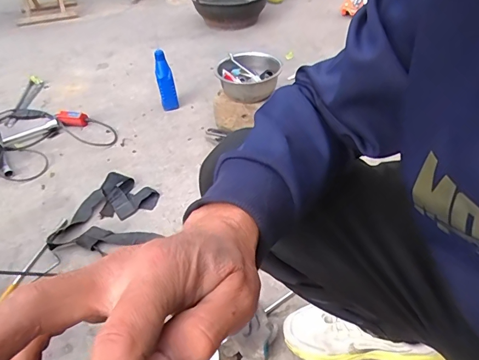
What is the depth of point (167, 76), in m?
1.238
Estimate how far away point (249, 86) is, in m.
1.070
